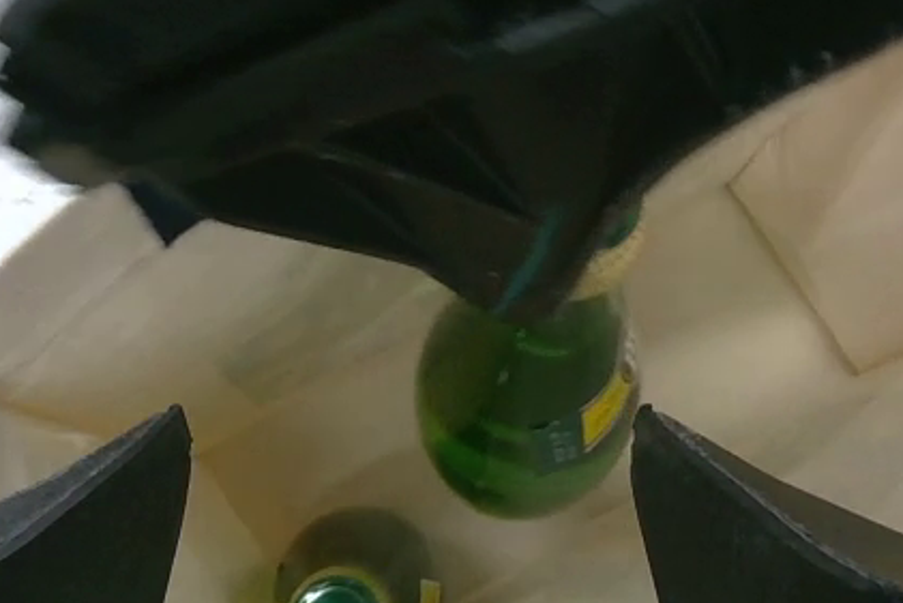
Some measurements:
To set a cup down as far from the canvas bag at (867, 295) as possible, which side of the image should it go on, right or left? Left
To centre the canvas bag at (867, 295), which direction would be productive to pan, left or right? Right
